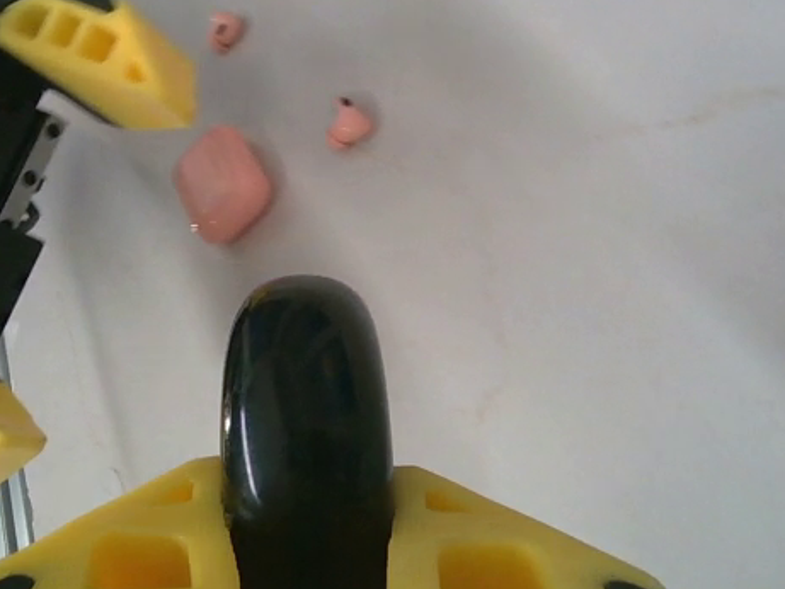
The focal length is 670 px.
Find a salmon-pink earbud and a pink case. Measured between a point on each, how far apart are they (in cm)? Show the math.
Salmon-pink earbud: at (351, 126), depth ≈ 29.1 cm
Pink case: at (222, 182), depth ≈ 31.4 cm
Offset in the image plane ≈ 6.3 cm
Depth offset = 31.4 − 29.1 = 2.3 cm
Distance = √(offset in the image plane² + depth offset²) = √(6.3² + 2.3²) = 6.7 cm
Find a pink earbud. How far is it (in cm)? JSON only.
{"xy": [227, 26], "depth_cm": 37.1}
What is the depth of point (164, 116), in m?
0.19
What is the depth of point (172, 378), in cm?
32.0
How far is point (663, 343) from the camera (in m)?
0.20
